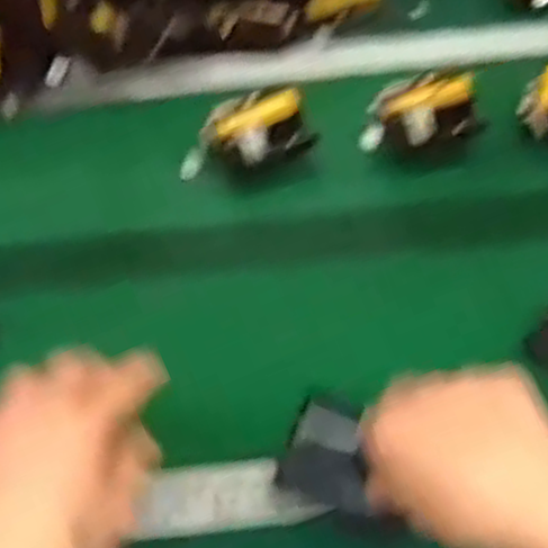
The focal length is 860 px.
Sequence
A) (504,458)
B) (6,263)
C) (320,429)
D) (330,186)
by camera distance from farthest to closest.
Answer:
(330,186), (6,263), (320,429), (504,458)

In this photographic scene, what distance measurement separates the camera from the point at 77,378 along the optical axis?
44.7cm

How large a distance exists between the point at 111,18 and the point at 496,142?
1.160 feet

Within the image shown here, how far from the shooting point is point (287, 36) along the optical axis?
844mm

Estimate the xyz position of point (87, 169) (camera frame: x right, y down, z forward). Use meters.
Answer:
(-0.207, -0.112, 0.972)

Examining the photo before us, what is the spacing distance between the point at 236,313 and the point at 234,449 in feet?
0.364

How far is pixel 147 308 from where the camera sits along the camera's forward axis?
27.10 inches

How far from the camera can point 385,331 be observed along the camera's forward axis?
0.710 m

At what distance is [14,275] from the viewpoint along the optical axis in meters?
0.664

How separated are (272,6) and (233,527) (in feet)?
1.660

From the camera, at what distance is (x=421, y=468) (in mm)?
407

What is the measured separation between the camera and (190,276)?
70.6 cm

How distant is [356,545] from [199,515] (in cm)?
10.6

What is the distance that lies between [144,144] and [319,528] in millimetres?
573

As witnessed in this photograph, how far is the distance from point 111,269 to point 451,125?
0.993 ft

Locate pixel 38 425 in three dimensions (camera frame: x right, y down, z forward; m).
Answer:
(-0.116, 0.075, 0.413)

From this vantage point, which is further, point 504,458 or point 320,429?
point 320,429

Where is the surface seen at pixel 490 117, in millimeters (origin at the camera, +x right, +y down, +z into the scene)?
(176, -124, 753)

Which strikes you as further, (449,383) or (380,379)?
(380,379)

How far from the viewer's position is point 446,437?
41.2cm

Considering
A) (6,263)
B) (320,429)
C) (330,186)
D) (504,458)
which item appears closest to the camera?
(504,458)

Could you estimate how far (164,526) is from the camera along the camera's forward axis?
1.606ft

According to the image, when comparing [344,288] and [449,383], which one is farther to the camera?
[344,288]
